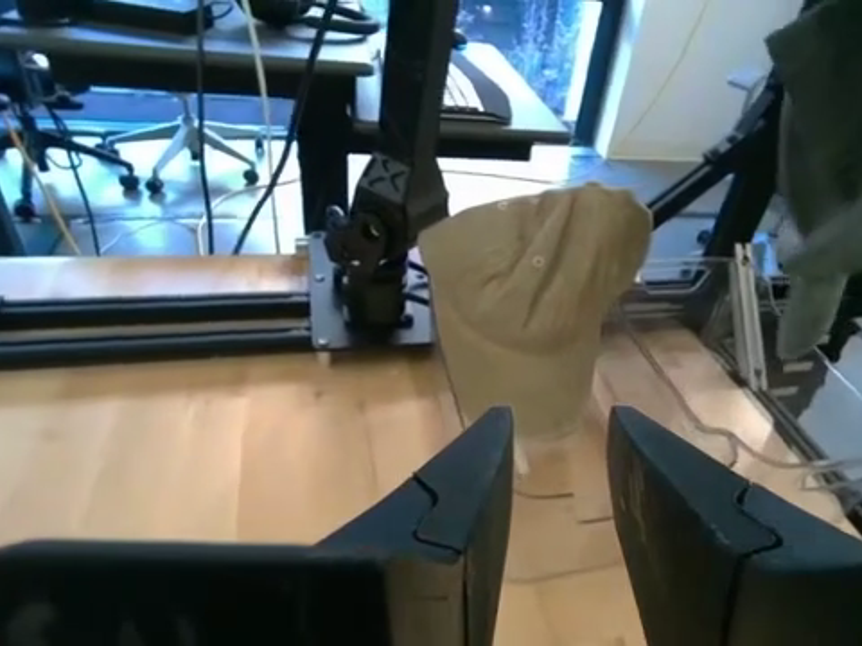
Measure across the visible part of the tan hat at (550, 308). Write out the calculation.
True size ≈ 20.0 cm
Edges: (527, 197), (575, 423)
Size in pixels = sqrt((575 - 527)^2 + (423 - 197)^2) = 231 px
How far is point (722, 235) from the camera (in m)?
0.616
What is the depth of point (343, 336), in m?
0.537
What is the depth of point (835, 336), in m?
0.739
